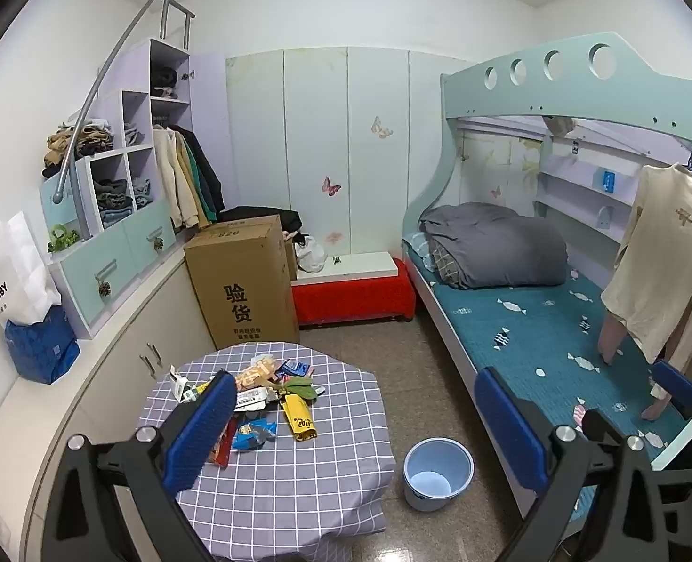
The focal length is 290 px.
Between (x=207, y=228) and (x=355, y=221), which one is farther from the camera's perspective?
(x=355, y=221)

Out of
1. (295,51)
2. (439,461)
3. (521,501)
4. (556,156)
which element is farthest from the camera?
(556,156)

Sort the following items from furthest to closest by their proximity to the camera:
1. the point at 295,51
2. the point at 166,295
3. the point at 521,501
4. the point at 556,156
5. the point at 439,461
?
the point at 556,156 > the point at 295,51 > the point at 166,295 > the point at 439,461 > the point at 521,501

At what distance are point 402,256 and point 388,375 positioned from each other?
0.922 meters

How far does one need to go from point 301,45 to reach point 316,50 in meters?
0.107

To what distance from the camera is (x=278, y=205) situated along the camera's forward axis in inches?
73.59

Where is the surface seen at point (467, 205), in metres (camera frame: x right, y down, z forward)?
(0.851, -0.537, 1.861)

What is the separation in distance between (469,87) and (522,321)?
1.256 m

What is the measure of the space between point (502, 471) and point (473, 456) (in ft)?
0.522

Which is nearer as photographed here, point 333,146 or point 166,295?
point 166,295

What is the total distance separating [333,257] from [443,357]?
99.3 centimetres

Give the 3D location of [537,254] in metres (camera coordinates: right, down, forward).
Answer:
(1.072, -0.156, 1.365)

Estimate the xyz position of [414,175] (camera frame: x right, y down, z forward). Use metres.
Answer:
(0.463, -0.720, 1.836)

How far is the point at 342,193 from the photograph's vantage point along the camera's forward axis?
1.867 meters

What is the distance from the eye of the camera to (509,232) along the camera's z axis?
1.441 meters

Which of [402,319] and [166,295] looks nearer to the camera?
[166,295]

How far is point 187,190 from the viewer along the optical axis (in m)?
1.281

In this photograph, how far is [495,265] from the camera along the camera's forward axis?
140.2cm

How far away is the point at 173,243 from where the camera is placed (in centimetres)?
127.2

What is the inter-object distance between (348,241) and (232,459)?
1.714 metres

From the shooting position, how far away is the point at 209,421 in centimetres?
8.7

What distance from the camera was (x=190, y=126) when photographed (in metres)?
1.465

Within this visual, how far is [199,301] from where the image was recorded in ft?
4.423
